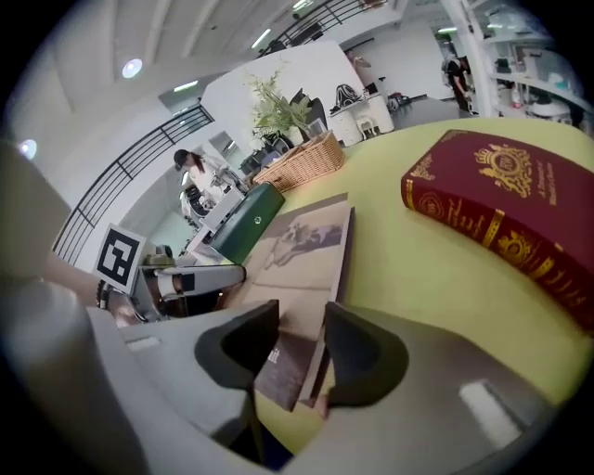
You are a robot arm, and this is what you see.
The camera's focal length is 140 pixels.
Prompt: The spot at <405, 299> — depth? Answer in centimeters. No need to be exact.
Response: ~11 centimeters

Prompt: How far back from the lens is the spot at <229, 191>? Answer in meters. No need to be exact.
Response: ~0.94 meters

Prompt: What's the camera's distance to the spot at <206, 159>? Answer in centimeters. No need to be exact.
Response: ~129 centimeters

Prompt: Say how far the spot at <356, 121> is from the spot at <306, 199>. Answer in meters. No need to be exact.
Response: ~2.96 meters

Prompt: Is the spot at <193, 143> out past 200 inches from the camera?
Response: no

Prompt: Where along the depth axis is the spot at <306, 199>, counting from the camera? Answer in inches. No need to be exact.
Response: ~14 inches

